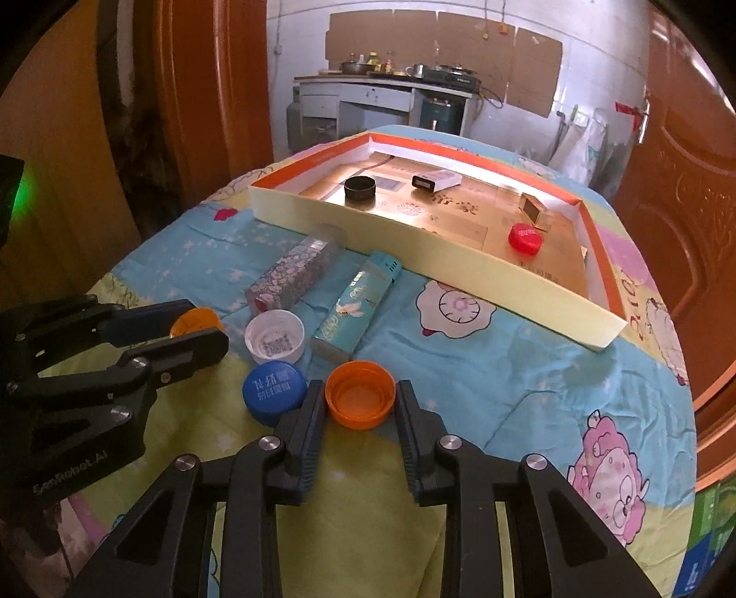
In this picture, how far from the camera is point x=380, y=443? Measure in centimetres.

11

Work out how far point x=396, y=76 is from the camera's viewpoint. Measure in centimetres.

122

Find the distance between point x=197, y=320 and the camera. Measure in centimetres.

13

Which is nearer to us in this shot, point x=469, y=158 or point x=427, y=500?

point x=427, y=500

